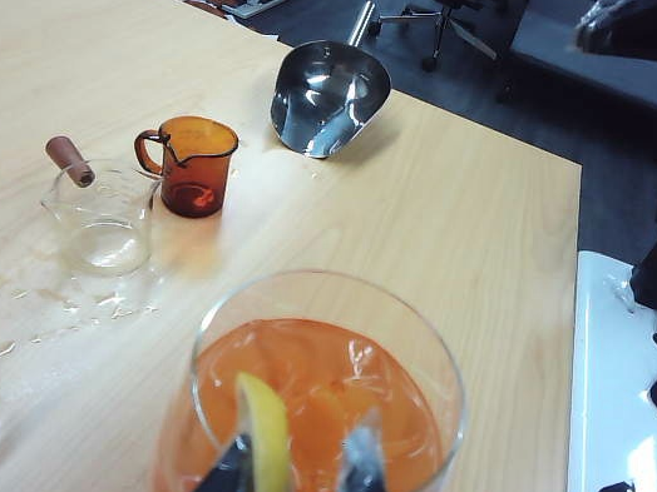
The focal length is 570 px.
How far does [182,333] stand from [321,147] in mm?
263

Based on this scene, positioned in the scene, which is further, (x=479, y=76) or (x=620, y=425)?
(x=479, y=76)

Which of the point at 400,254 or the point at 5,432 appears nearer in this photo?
the point at 5,432

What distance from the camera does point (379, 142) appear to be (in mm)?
620

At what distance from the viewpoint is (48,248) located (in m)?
0.402

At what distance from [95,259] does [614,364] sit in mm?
398

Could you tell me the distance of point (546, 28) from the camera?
280.3cm

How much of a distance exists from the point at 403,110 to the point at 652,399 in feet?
1.379

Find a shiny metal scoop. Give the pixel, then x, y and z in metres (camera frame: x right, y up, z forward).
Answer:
[327, 98], at (-0.001, 0.166, 0.635)

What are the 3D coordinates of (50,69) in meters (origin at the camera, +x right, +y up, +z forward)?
(-0.273, 0.175, 0.572)

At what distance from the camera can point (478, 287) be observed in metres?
0.478

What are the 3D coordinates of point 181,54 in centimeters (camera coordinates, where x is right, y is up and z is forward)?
(-17.0, 22.3, 66.4)

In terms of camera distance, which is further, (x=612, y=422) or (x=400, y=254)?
(x=400, y=254)

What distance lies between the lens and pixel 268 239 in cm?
46.1

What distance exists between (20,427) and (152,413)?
0.213ft

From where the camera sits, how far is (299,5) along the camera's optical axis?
2985mm

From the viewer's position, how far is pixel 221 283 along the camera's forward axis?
16.33 inches

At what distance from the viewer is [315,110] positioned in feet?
2.023
